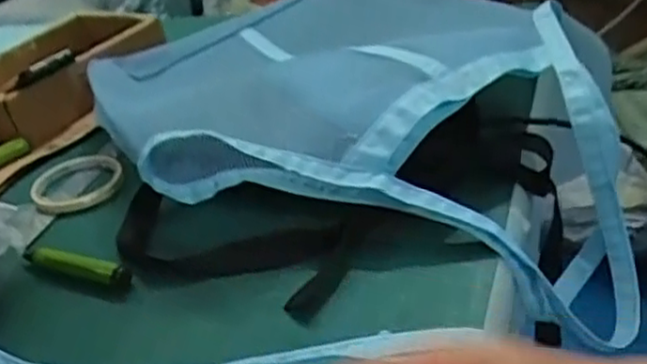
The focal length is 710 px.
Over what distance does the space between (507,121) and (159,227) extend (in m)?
0.32

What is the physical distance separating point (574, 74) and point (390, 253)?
213 mm

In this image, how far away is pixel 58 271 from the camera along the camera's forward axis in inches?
23.25

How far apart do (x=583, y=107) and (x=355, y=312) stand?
24.5cm

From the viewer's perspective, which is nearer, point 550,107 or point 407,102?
point 407,102

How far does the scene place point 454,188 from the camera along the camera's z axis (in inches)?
24.65

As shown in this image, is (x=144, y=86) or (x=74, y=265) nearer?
(x=74, y=265)

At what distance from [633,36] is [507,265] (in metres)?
1.21

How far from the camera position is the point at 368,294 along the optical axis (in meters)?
0.53

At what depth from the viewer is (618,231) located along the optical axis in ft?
1.96

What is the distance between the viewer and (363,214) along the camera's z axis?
1.857 feet

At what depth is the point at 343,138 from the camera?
1.908 ft

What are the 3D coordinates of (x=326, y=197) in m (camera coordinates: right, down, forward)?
(0.002, 0.013, 0.569)

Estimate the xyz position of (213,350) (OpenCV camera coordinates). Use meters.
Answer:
(-0.080, 0.122, 0.512)

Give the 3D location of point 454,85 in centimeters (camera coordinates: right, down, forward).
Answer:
(10.7, -7.8, 57.5)

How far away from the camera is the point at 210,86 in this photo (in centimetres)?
75.1

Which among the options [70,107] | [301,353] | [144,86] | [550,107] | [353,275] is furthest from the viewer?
[70,107]

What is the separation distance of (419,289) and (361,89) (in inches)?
8.40

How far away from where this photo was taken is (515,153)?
24.18 inches

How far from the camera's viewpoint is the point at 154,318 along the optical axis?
540mm

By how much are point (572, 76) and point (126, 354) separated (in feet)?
1.37

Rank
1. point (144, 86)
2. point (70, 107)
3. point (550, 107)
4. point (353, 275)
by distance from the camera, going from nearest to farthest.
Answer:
point (353, 275)
point (550, 107)
point (144, 86)
point (70, 107)

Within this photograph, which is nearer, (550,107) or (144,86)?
(550,107)
